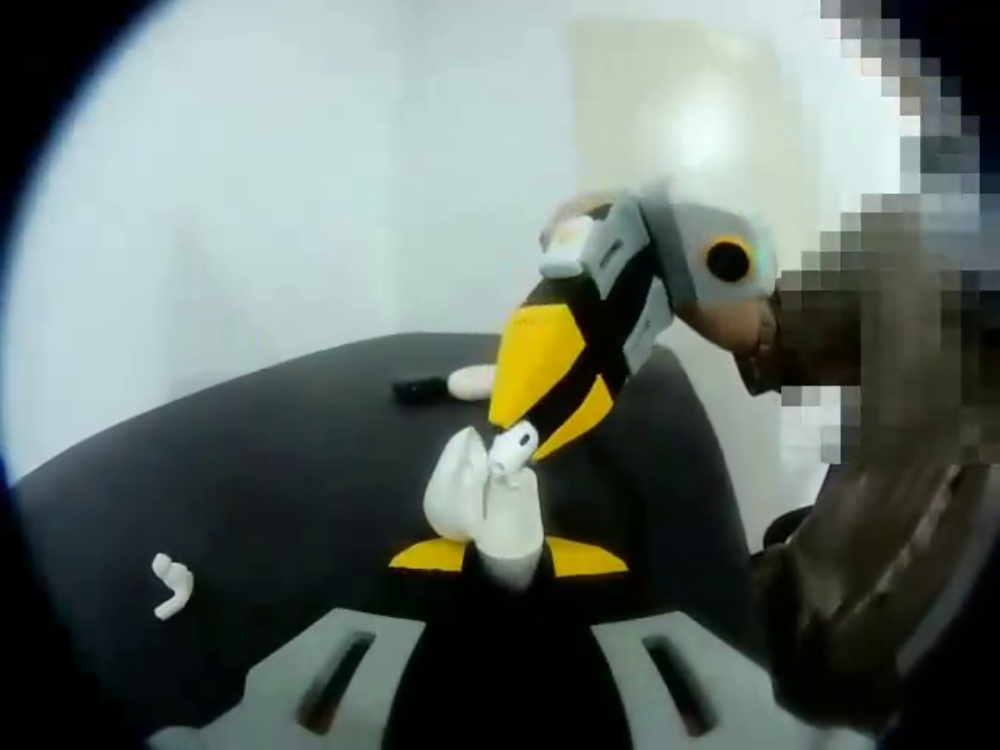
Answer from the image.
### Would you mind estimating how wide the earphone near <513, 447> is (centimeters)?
My estimate is 1.4 cm.

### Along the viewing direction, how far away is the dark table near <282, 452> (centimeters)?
It's 20.6 cm away.

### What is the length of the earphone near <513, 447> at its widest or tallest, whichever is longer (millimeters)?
close to 21 mm

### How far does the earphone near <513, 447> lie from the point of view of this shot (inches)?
Around 4.6 in.

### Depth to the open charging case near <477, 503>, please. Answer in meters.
It's roughly 0.100 m from the lens.

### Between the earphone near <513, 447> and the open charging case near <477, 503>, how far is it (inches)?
About 1.0 in apart.

